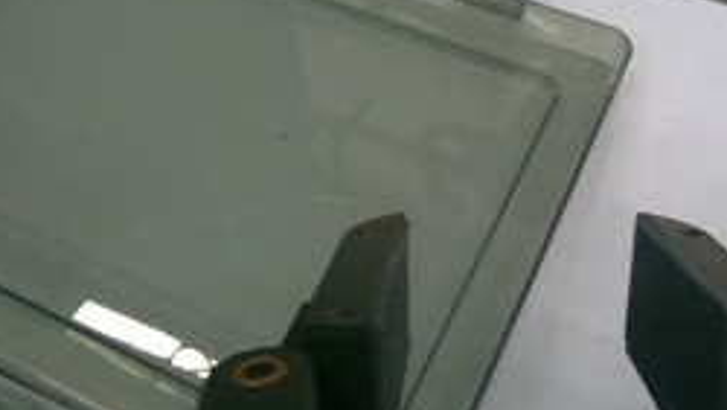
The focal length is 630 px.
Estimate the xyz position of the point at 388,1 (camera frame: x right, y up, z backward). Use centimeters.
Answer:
(0.8, 5.9, -18.9)

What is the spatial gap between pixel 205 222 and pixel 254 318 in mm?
30

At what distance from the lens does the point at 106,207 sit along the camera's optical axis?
182 millimetres

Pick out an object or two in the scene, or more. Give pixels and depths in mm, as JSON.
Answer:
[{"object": "lid", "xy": [181, 138], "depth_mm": 186}]

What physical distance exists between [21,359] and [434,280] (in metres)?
0.10

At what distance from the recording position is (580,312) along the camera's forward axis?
0.14m

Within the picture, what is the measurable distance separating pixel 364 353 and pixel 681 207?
0.363ft

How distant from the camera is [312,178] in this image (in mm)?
173

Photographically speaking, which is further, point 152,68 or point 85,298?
point 152,68

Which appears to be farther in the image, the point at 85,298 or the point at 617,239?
the point at 85,298

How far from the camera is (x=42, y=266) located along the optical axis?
0.588ft

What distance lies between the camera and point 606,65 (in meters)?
0.17

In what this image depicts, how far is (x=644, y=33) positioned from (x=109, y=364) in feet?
0.54

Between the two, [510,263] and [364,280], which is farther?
[510,263]

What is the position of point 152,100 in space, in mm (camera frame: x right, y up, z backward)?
(-59, 29, -192)

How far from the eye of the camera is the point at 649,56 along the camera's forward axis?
165 millimetres

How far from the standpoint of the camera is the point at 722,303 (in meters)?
0.07

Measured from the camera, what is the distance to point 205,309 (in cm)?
16.5
